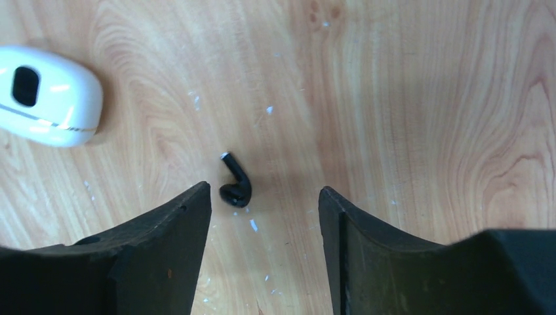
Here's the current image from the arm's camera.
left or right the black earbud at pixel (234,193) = Left
